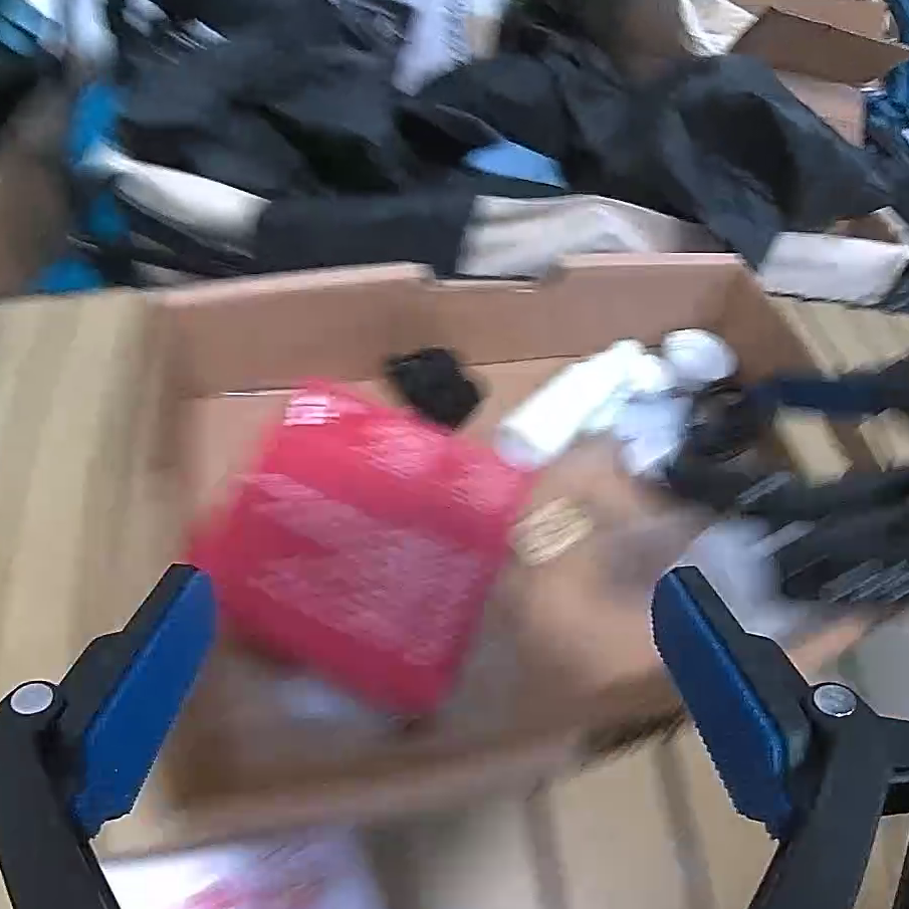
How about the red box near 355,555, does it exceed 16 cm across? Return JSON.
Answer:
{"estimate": false}
